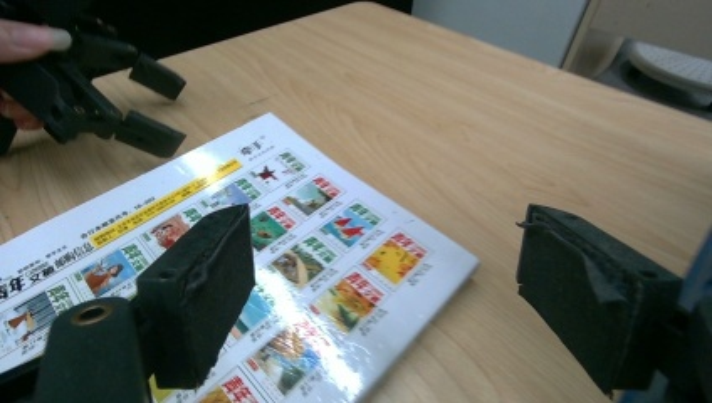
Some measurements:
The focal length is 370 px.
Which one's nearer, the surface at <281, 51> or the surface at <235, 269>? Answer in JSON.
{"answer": "surface at <235, 269>"}
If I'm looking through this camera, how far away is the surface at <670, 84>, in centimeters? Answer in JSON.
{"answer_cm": 141.4}
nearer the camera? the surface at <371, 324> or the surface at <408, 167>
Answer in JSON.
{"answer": "surface at <371, 324>"}
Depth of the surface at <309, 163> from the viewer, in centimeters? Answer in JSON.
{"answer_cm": 24.5}
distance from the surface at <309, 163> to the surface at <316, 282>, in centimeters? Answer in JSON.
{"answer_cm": 9.2}
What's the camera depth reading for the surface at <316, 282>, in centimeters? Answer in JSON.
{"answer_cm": 18.2}
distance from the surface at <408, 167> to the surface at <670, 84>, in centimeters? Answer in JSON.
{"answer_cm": 170.6}
